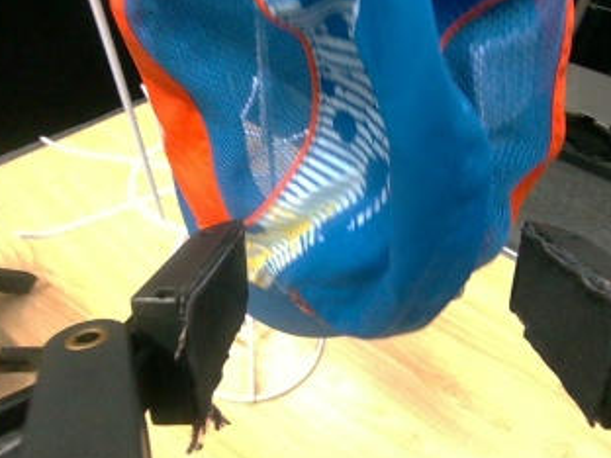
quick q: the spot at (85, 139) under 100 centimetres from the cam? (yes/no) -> yes
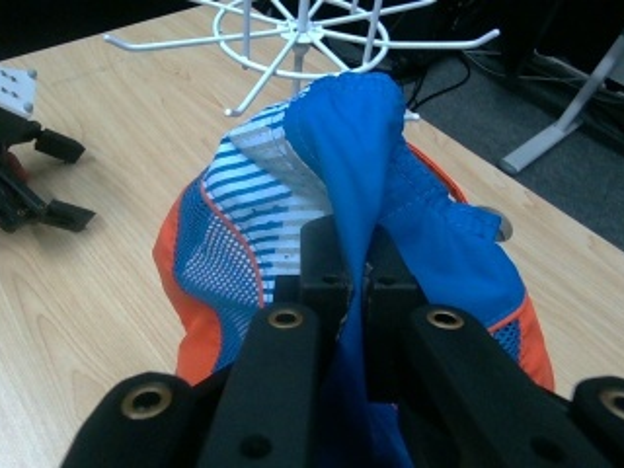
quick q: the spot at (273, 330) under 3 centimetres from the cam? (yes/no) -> no
